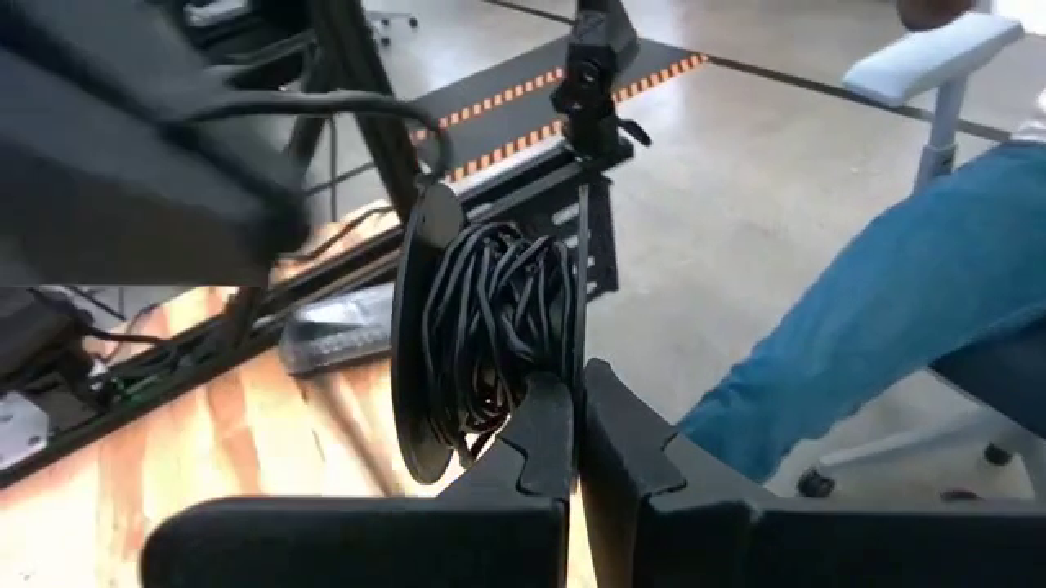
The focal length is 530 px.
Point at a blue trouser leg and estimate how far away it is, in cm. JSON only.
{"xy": [935, 280], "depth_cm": 63.7}
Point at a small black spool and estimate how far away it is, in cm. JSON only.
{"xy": [437, 221], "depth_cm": 12.4}
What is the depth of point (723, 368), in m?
1.270
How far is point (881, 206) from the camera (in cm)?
157.0
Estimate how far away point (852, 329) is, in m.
0.649
